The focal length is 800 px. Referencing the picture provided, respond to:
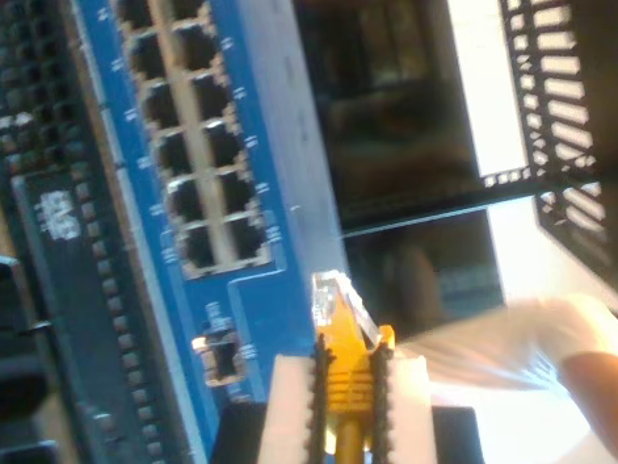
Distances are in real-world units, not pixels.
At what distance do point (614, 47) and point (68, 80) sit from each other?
0.860 feet

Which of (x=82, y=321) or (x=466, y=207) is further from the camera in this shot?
(x=466, y=207)

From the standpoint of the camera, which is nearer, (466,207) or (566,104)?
(566,104)

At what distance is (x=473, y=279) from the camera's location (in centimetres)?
325.2

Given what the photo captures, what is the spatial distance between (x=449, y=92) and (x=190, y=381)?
2.771 m

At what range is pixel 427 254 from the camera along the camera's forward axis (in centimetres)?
328.2

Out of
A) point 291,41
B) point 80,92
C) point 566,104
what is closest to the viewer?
point 80,92

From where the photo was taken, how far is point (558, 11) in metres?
0.457

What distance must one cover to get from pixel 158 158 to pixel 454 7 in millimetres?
2966

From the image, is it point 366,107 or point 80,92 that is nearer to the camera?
point 80,92

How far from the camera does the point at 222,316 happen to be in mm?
241

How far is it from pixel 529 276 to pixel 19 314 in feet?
10.301

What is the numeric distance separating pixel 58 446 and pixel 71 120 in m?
0.092

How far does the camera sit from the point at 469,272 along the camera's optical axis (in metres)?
3.257

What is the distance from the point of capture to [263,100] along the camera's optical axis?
227 millimetres

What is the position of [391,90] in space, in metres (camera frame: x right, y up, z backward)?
(0.307, 0.527, -2.942)

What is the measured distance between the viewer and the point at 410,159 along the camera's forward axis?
9.680 ft

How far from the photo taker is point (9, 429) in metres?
0.232

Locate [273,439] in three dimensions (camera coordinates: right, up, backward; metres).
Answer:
(-0.005, -0.030, -0.116)

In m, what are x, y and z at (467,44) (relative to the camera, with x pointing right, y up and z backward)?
(0.597, 0.707, -2.961)

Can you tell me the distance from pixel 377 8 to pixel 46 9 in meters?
2.870

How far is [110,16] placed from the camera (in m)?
0.221

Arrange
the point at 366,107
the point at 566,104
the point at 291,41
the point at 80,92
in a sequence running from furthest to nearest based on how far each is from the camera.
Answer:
the point at 366,107 → the point at 566,104 → the point at 291,41 → the point at 80,92
